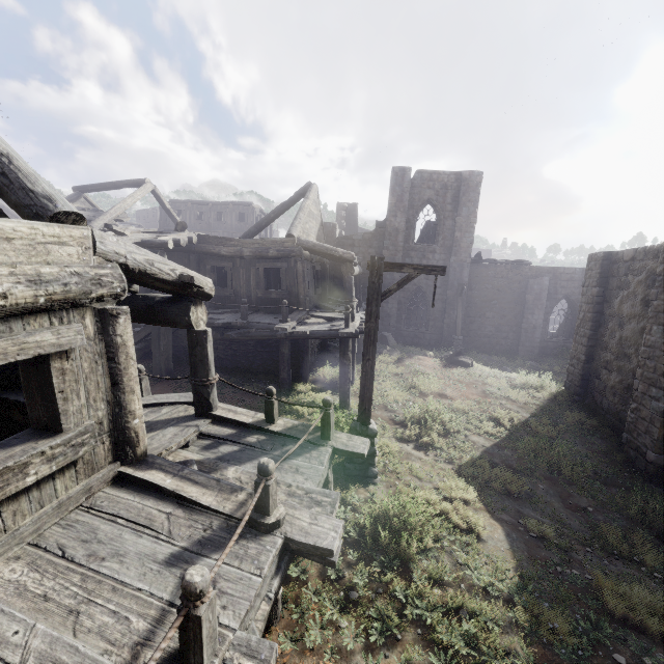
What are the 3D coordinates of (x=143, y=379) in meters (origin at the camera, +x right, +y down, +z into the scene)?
(-3.88, 0.97, 6.84)

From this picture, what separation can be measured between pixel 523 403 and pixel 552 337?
1341cm

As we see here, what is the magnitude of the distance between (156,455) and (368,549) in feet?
11.6

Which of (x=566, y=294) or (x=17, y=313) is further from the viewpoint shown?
(x=566, y=294)

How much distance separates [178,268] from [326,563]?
4523 millimetres

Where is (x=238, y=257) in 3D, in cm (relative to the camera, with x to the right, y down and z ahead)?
(-396, -313, 1399)

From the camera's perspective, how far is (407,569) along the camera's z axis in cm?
500

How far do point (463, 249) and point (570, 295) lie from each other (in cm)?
797

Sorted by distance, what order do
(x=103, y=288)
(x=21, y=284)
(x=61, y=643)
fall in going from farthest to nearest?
(x=103, y=288) > (x=21, y=284) > (x=61, y=643)

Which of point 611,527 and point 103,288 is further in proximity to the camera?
point 611,527

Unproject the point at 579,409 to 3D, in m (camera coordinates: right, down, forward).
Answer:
(9.46, 2.96, 12.70)

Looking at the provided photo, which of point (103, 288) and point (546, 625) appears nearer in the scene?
point (103, 288)

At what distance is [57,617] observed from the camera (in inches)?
104

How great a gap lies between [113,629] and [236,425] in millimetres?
3737

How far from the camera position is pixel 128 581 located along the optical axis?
301 cm

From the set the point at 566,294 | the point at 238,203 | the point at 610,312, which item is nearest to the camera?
the point at 610,312

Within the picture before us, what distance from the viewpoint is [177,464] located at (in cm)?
462

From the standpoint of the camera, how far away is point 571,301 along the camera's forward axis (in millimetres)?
22953

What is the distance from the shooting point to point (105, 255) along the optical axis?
3836mm

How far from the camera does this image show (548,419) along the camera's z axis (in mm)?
11812

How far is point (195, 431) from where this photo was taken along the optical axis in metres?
5.81

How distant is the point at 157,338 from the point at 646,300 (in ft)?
53.6

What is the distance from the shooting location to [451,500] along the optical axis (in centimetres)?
662
